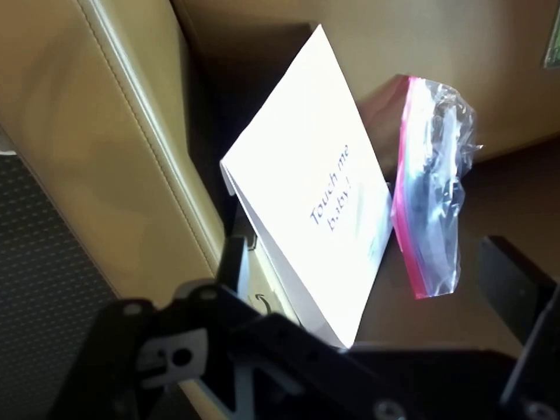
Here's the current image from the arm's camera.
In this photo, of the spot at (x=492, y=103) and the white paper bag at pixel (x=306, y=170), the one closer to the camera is the white paper bag at pixel (x=306, y=170).
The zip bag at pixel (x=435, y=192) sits 54.3 cm from the camera.
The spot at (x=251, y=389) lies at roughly 9.9 cm from the camera.
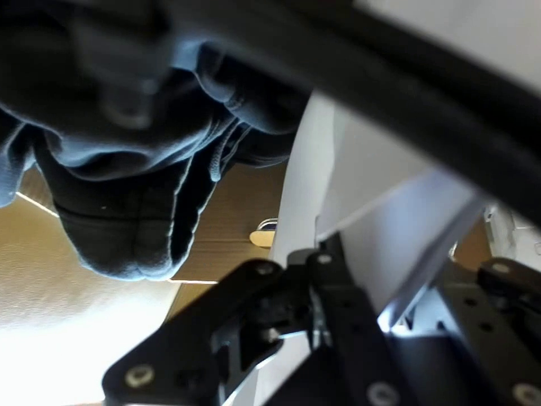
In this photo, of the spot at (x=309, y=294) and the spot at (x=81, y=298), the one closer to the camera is the spot at (x=309, y=294).
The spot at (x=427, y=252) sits 10.4 cm from the camera.
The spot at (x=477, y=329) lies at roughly 8.9 cm from the camera.
